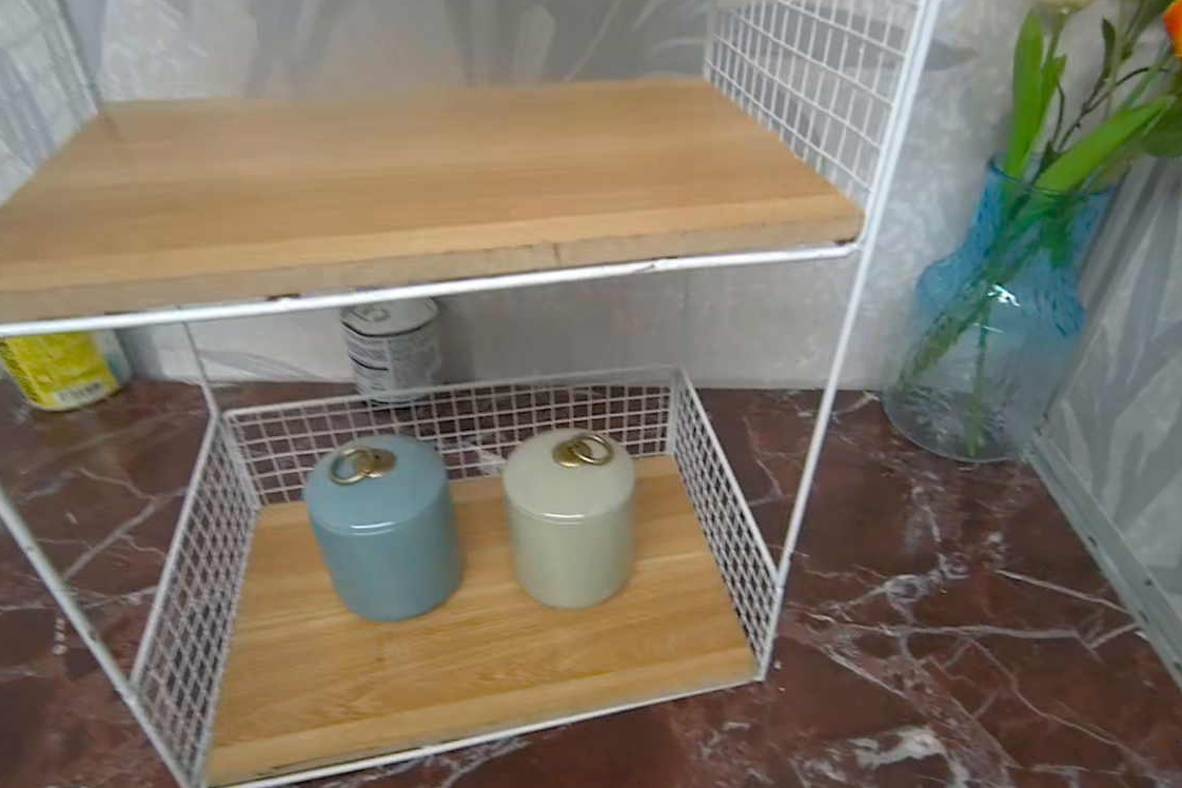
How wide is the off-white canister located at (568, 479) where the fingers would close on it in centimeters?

6.8

